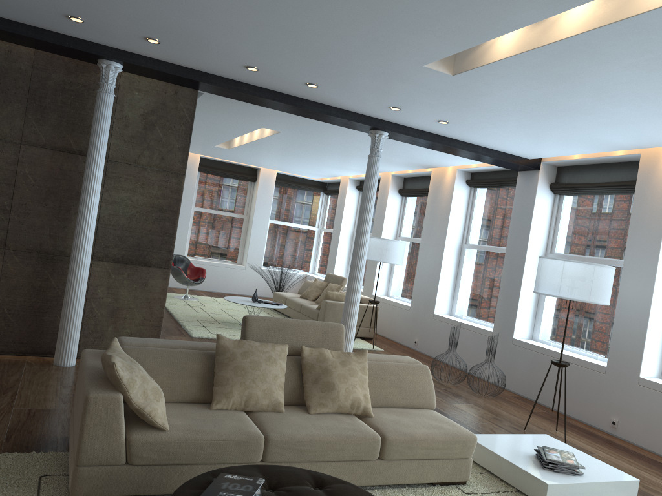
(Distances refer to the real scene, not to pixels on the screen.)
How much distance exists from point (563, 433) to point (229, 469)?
4163 mm

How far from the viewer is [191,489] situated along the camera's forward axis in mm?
2558

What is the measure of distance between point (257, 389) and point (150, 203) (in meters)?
2.95

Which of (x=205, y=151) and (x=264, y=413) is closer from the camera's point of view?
(x=264, y=413)

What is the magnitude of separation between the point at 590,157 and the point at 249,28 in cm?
449

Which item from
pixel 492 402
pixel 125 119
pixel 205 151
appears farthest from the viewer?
pixel 205 151

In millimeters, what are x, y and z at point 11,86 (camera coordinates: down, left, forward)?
(-1500, 2961, 5310)

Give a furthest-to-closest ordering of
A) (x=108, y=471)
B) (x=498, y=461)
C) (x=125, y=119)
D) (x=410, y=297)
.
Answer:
(x=410, y=297), (x=125, y=119), (x=498, y=461), (x=108, y=471)

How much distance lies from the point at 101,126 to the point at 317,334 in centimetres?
295

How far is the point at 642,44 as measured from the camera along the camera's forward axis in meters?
3.42

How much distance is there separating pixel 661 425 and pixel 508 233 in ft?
11.4

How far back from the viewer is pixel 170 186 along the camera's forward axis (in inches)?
235

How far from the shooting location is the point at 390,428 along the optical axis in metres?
3.79

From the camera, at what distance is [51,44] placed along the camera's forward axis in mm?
5105

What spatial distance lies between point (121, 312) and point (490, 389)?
4.58 metres

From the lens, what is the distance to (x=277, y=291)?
1241 centimetres

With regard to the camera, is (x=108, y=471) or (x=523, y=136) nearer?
(x=108, y=471)

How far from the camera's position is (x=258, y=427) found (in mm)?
3477

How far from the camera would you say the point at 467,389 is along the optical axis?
7.10m

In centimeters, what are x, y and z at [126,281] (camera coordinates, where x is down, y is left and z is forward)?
(35, 209, 586)

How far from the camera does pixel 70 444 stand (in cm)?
334

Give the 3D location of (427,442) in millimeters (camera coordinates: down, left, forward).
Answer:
(1284, -639, 3789)

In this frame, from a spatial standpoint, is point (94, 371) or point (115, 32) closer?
point (94, 371)
